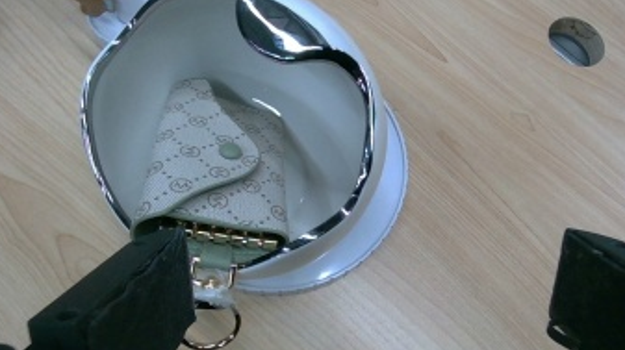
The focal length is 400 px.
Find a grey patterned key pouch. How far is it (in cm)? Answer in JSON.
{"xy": [216, 180], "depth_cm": 17.0}
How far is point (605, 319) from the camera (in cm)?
7.5
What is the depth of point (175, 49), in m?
0.21
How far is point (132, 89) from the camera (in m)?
0.20
